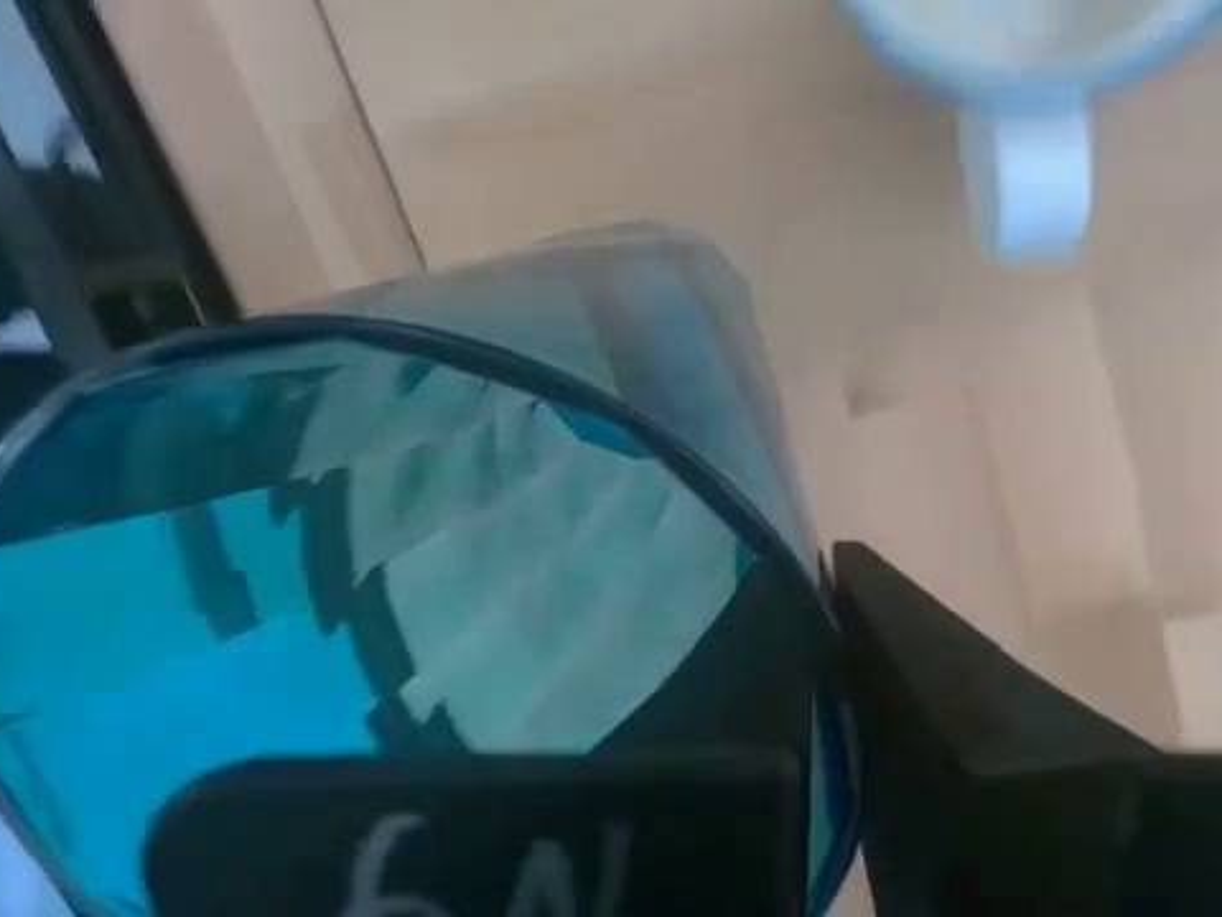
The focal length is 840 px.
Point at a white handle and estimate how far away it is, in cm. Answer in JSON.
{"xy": [1027, 151], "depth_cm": 16.1}
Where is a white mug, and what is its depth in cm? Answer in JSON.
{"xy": [1017, 54], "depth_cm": 15.0}
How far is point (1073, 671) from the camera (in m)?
0.34
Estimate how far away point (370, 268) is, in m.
0.33
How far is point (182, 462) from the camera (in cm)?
10.3
